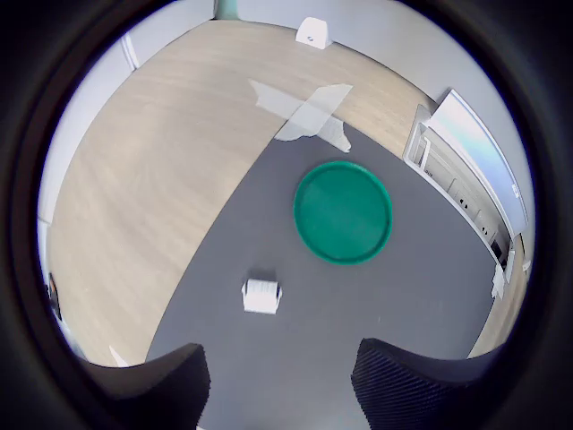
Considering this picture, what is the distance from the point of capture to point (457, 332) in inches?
7.53

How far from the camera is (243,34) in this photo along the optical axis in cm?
25.6

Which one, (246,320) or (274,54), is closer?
(246,320)

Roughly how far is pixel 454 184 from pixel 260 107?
1.038 feet

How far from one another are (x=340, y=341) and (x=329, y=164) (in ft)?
0.50

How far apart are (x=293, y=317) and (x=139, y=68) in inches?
17.38

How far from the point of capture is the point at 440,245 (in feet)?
0.69

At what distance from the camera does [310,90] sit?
0.766 ft

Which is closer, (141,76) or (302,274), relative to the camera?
(302,274)

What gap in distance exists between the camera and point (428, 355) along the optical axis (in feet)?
0.61

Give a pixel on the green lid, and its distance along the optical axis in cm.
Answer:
(343, 210), 20.8 cm

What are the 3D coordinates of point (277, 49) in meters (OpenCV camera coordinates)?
(-0.014, -0.226, 0.247)

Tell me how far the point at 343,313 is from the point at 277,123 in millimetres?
179

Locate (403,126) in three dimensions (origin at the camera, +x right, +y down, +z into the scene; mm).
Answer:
(127, -106, 233)

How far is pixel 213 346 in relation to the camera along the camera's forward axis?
0.18 meters

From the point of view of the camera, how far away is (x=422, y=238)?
210mm

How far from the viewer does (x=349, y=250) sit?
202 mm

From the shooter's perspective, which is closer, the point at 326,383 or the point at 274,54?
the point at 326,383

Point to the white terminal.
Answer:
(262, 296)
